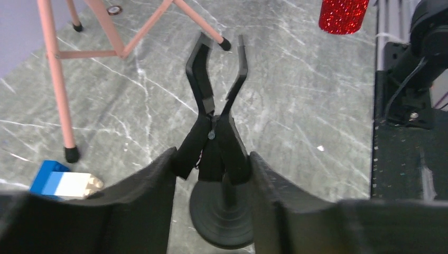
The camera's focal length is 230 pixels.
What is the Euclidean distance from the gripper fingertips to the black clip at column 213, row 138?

Approx. 1.0 in

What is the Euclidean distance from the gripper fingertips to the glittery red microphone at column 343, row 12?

Approx. 6.9 in

